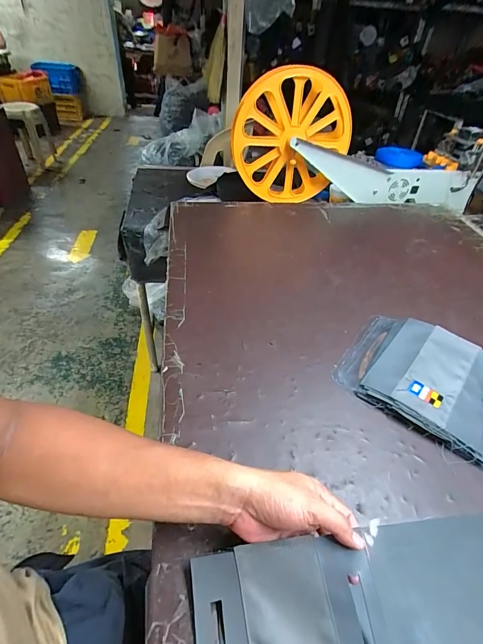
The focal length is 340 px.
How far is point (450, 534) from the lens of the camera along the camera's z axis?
0.400 metres

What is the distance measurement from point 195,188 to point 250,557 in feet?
4.389

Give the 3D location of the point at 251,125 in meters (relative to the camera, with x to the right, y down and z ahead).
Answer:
(0.030, -0.604, 1.033)

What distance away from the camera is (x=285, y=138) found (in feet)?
3.362

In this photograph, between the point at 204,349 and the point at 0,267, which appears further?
the point at 0,267

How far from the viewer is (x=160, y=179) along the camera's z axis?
1457 mm

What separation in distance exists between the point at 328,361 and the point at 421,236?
24.60 inches

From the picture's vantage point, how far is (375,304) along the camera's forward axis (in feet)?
2.378

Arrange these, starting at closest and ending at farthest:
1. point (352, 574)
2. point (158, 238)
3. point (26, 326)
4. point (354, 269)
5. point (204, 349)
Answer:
point (352, 574), point (204, 349), point (354, 269), point (158, 238), point (26, 326)

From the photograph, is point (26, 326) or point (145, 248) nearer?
point (145, 248)

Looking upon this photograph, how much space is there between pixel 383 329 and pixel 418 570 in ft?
1.298

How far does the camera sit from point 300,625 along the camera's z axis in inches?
12.38

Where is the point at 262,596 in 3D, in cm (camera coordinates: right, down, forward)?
(2.1, 26.7, 32.7)

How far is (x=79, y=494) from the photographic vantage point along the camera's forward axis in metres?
0.329

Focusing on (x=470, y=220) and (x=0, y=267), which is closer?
(x=470, y=220)

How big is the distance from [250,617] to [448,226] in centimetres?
112.4

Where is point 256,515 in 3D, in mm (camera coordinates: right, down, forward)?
(15, 185, 322)

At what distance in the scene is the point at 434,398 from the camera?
525 mm

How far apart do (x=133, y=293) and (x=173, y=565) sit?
4.649 ft

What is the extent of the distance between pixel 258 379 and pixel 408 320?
1.140ft

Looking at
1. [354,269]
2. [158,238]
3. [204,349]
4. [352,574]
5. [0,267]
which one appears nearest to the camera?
[352,574]

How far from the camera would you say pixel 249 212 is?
1.028 metres

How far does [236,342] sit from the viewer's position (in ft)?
2.004
